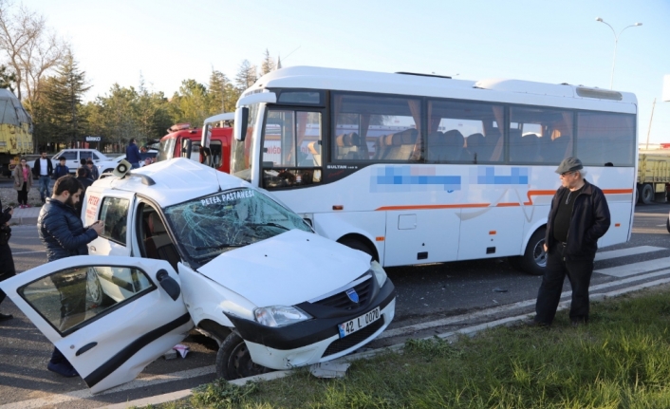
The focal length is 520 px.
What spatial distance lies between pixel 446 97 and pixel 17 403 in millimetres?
6793

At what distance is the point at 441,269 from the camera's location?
953 cm

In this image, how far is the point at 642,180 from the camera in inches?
942

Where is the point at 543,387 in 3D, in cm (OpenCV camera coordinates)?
(153, 135, 382)

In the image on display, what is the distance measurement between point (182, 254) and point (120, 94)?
55.1 metres

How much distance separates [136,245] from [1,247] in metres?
2.14

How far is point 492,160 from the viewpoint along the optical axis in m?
8.55

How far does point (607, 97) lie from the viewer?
381 inches

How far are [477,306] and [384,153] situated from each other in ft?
8.37

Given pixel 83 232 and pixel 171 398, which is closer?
pixel 171 398

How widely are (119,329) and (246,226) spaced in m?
1.69

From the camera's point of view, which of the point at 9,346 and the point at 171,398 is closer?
the point at 171,398

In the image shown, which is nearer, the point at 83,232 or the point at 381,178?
the point at 83,232

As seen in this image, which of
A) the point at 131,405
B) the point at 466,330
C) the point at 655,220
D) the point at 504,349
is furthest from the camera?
the point at 655,220

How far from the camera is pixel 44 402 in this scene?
14.3 ft

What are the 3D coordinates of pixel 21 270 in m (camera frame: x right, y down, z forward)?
(-5.29, 1.12, 8.77)

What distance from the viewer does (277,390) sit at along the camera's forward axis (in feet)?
13.0

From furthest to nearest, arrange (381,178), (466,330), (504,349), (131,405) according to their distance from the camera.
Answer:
(381,178) > (466,330) > (504,349) > (131,405)

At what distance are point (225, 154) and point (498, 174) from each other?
871 cm

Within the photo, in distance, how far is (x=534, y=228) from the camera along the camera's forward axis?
8992 mm

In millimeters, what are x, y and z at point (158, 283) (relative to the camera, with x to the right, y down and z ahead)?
(-1488, 662, 4371)

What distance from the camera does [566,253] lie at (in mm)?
5473

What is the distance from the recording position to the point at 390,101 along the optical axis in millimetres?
7863
